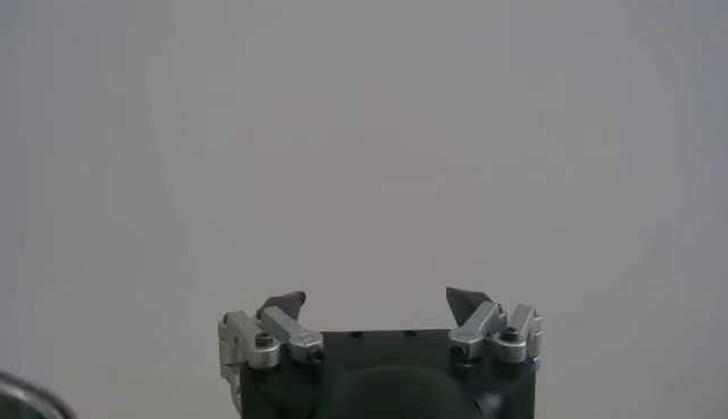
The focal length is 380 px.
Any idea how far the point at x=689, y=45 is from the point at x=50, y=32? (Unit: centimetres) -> About 72.2 centimetres
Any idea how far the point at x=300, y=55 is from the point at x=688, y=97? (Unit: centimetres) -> About 46.9 centimetres
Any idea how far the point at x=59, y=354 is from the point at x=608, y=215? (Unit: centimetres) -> About 62.9 centimetres
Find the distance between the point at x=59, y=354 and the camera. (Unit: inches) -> About 15.4 inches
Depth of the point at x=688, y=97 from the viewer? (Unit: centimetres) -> About 45.5 centimetres
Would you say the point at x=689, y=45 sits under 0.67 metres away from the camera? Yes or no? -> Yes
